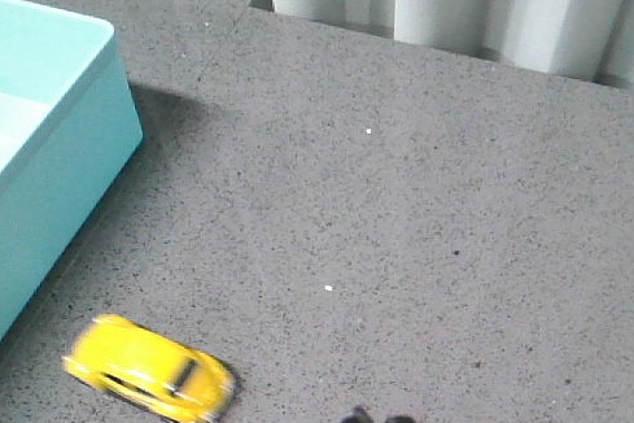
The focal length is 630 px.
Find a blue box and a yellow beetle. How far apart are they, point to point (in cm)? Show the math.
Blue box: pixel (47, 114), depth ≈ 40.5 cm
Yellow beetle: pixel (170, 379), depth ≈ 38.4 cm
Offset across the image ≈ 18.5 cm
Depth offset = 40.5 - 38.4 = 2.1 cm
Total distance = √(offset across the image² + depth offset²) = √(18.5² + 2.1²) = 18.6 cm
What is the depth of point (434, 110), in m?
0.55
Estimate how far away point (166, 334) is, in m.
0.44
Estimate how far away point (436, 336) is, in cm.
43.9
